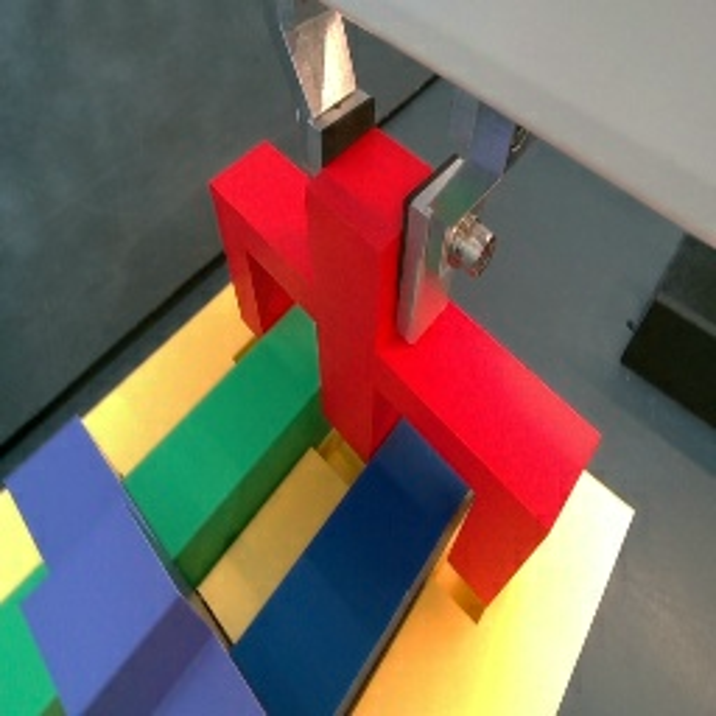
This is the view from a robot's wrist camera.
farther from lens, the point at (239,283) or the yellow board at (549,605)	the point at (239,283)
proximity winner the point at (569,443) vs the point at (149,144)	the point at (569,443)
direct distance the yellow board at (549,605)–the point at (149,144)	13 inches
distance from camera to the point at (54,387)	11 inches
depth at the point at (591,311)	13 inches
